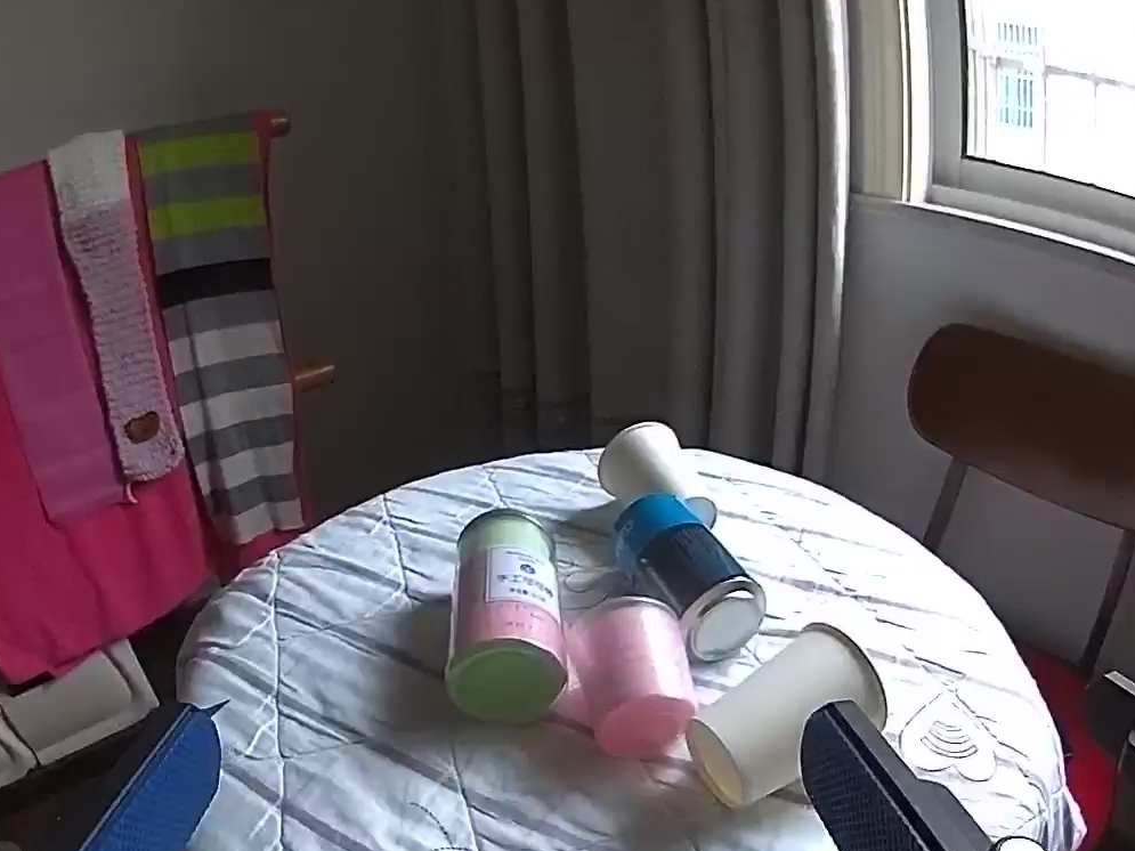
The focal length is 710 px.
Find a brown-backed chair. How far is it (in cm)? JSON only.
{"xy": [1059, 428], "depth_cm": 65.7}
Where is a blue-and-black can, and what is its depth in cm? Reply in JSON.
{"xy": [688, 570], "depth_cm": 40.7}
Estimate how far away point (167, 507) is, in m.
1.080
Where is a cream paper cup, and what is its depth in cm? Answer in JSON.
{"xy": [779, 713], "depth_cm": 30.0}
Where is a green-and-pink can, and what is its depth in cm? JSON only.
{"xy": [508, 618], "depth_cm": 36.9}
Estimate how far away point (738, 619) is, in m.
0.400
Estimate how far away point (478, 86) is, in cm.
124.3
